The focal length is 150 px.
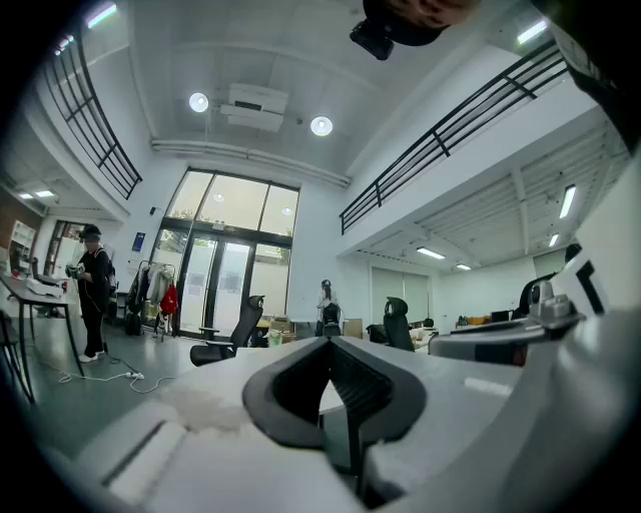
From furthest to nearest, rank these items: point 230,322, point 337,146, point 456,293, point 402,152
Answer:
point 456,293 → point 337,146 → point 230,322 → point 402,152

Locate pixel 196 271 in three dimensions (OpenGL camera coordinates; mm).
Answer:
(-3020, -256, -2949)

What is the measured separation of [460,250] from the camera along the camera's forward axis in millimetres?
3518

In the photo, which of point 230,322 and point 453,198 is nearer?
point 453,198

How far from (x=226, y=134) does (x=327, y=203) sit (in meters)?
3.814

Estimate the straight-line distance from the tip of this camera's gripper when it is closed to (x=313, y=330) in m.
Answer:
3.360

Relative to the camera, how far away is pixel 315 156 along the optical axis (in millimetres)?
4276

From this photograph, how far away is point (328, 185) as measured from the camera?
14.952 ft

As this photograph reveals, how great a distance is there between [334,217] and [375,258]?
1756 millimetres

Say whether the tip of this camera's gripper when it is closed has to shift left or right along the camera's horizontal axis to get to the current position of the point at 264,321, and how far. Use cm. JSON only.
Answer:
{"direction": "left", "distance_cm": 141.1}

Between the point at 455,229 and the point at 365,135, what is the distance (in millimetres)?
3294

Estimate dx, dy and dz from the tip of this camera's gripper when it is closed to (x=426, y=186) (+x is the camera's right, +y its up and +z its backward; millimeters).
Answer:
(1492, 1140, -1750)

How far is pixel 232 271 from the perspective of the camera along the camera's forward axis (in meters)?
3.305

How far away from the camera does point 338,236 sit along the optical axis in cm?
424.0

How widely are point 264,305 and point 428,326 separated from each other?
572.7 centimetres

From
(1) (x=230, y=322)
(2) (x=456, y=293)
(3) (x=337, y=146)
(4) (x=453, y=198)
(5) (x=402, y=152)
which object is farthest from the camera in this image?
(2) (x=456, y=293)

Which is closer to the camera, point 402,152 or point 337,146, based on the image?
point 402,152

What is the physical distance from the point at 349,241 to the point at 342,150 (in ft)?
9.811

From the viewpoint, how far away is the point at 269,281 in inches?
141.11

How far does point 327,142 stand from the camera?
12.597ft

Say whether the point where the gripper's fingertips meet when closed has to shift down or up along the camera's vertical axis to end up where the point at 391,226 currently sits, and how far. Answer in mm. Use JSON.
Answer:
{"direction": "up", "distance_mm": 648}

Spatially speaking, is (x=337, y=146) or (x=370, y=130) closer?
(x=370, y=130)

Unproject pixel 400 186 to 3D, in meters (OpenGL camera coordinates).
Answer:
(1.432, 1.394, -2.530)

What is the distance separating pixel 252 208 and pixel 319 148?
273.5 cm

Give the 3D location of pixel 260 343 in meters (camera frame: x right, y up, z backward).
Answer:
(-1.367, -1.785, -2.871)

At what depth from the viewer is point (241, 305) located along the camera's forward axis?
126.43 inches

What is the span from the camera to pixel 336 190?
462.1cm
